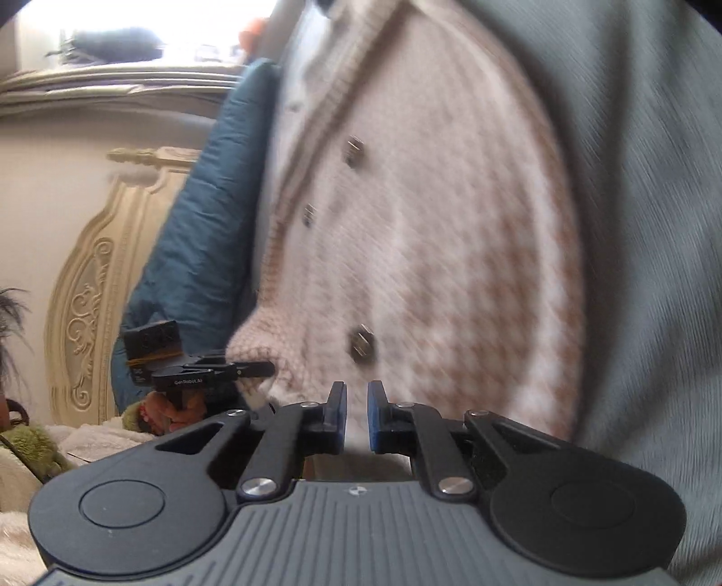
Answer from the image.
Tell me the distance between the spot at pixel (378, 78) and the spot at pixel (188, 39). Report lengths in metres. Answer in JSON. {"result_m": 2.638}
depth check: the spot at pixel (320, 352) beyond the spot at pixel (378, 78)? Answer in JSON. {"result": true}
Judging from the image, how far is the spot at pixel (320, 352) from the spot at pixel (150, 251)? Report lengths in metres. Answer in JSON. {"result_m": 1.325}
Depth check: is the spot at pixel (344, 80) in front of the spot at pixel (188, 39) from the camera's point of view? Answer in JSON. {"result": true}
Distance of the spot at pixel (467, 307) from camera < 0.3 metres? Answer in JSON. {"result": true}
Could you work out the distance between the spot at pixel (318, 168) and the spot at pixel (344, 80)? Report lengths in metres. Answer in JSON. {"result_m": 0.115}
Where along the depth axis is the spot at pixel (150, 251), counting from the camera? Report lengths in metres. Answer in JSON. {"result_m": 1.297}
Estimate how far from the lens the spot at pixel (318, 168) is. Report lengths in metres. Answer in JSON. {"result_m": 0.386}
